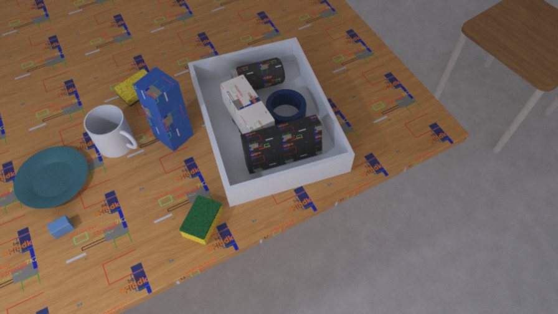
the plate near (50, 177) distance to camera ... 106 cm.
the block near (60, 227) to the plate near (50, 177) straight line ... 16 cm.
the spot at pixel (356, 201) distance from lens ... 192 cm.
